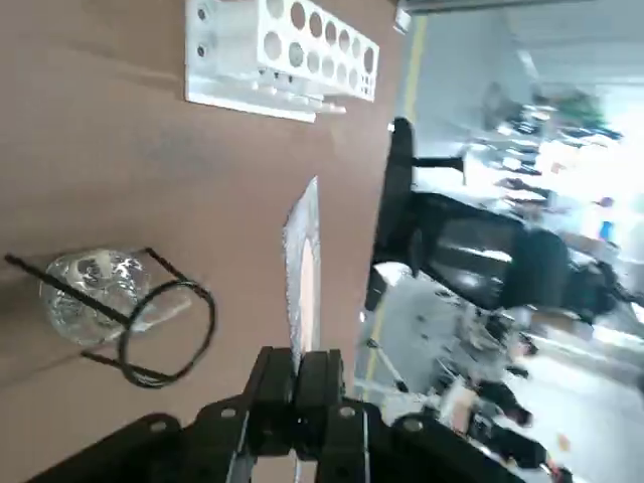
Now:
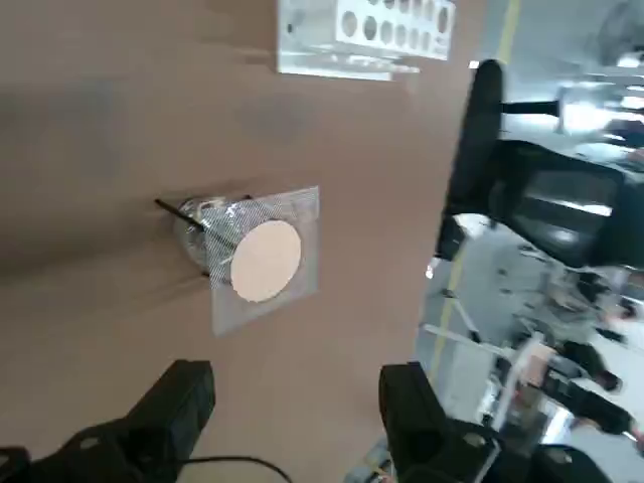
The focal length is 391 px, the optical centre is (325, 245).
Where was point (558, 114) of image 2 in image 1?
[463, 168]
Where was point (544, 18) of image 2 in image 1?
[438, 88]
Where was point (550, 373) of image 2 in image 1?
[475, 417]
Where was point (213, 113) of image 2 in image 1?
[99, 142]
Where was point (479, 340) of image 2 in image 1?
[406, 390]
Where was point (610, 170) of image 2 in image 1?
[509, 219]
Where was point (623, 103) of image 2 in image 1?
[504, 163]
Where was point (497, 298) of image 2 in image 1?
[417, 344]
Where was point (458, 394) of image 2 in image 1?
hidden
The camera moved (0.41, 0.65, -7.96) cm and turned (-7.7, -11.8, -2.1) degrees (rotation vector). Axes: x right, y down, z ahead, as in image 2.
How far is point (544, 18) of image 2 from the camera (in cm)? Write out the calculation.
Match in image 1: (438, 88)
Lens distortion: small
Corrected for the turn = (438, 88) rotated by (7.7, 11.8, 2.1) degrees = (552, 11)
Disparity in x = 552 - 544 = 8 px, too small to triangulate
Depth ≈ 276.3 cm
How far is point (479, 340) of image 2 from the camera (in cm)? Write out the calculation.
Match in image 1: (406, 390)
Lens distortion: small
Corrected for the turn = (406, 390) rotated by (7.7, 11.8, 2.1) degrees = (485, 344)
Disparity in x = 485 - 479 = 6 px, too small to triangulate
Depth ≈ 283.4 cm
